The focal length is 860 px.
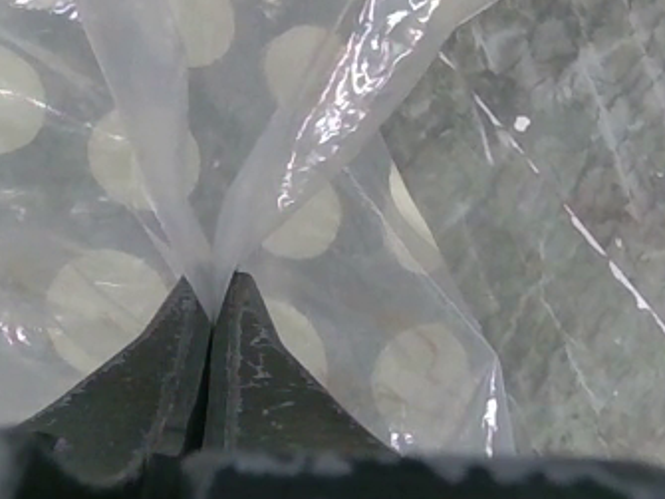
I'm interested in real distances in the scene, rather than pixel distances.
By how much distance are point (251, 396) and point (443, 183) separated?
264 millimetres

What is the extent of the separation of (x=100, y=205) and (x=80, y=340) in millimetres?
46

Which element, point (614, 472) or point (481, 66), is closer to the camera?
point (614, 472)

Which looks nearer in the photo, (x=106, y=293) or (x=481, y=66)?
(x=106, y=293)

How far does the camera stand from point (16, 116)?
287 mm

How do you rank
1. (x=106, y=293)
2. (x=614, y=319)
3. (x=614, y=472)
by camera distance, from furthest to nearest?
(x=614, y=319) > (x=106, y=293) > (x=614, y=472)

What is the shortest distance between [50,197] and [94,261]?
0.088 ft

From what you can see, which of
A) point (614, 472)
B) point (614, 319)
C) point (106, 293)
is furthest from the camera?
point (614, 319)

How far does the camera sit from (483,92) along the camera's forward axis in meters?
0.358

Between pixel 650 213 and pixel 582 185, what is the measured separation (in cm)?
3.0

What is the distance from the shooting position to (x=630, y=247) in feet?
1.159

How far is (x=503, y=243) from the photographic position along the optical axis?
0.344m

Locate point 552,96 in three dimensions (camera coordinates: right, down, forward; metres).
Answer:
(0.091, -0.064, 0.363)

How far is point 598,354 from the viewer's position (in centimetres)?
34.0

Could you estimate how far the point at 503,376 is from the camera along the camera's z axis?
0.332 m

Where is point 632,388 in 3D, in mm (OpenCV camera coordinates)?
(113, 52, 340)

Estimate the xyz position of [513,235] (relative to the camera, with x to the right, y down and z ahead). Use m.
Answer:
(0.070, -0.006, 0.345)

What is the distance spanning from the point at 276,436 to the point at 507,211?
0.280 m

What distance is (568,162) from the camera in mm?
357

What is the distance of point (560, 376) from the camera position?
33.6 centimetres

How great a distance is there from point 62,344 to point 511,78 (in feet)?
0.687

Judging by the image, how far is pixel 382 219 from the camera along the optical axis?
33.4cm
